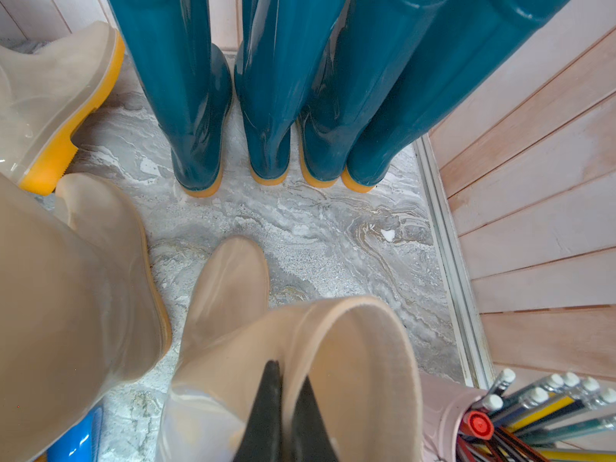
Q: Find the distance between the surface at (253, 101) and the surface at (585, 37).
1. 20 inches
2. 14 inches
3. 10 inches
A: 2. 14 inches
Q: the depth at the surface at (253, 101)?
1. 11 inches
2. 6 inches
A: 1. 11 inches
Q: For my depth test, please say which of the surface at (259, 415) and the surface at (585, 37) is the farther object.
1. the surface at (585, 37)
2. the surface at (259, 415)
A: 1. the surface at (585, 37)
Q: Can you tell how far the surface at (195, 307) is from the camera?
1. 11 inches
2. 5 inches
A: 1. 11 inches
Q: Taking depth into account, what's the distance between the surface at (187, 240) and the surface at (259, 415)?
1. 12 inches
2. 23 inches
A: 1. 12 inches
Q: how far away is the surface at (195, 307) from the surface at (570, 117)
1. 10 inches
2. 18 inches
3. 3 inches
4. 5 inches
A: 2. 18 inches
